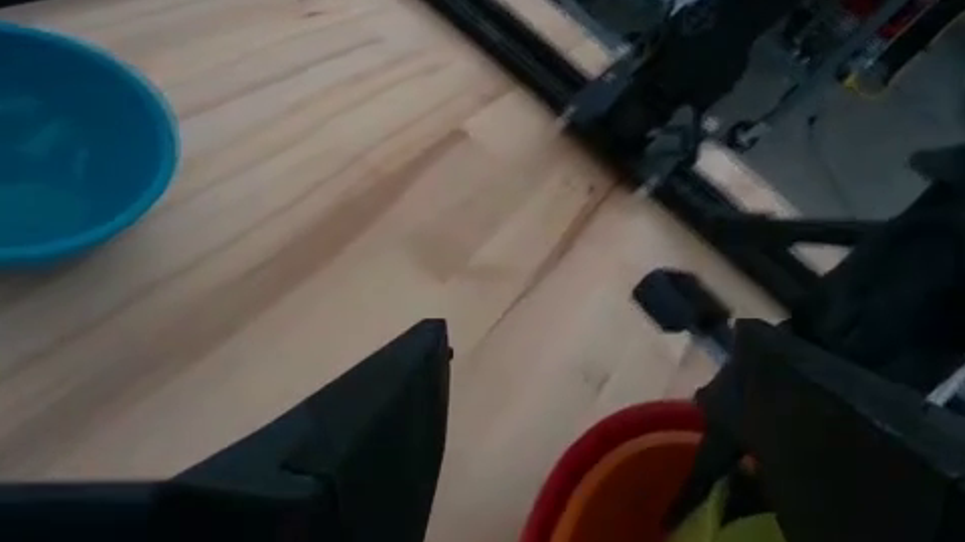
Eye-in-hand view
(1) Which side of the fingers is the blue bowl @ [35, 138] on, and how far over?
Options: right by 294 millimeters | left by 294 millimeters
Solution: left by 294 millimeters
(2) How far ahead, along the approach direction, is the blue bowl @ [35, 138] from the gripper fingers?
Options: 166 millimeters | 262 millimeters
Solution: 262 millimeters
